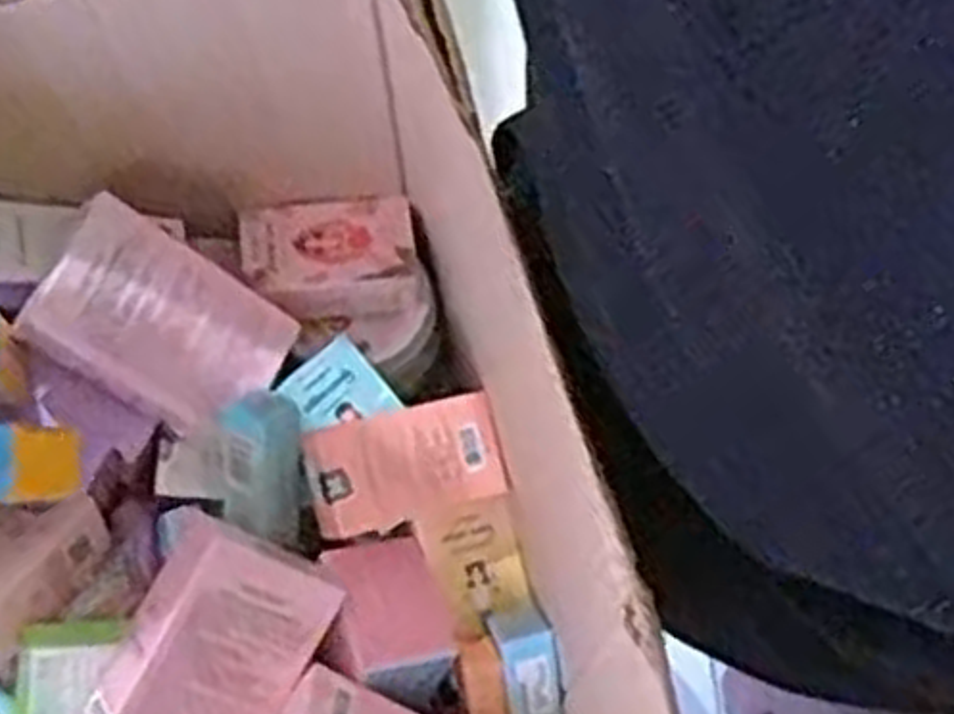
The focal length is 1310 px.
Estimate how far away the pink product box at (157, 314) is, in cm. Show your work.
Edges: (61, 255), (271, 386)
Physical size ~ 10.8 cm
Apparent size = sqrt((271 - 61)**2 + (386 - 255)**2) = 248 px
Distance from the camera = focal length * physical size / apparent size = 1310 * 10.8 / 248 = 57.0 cm
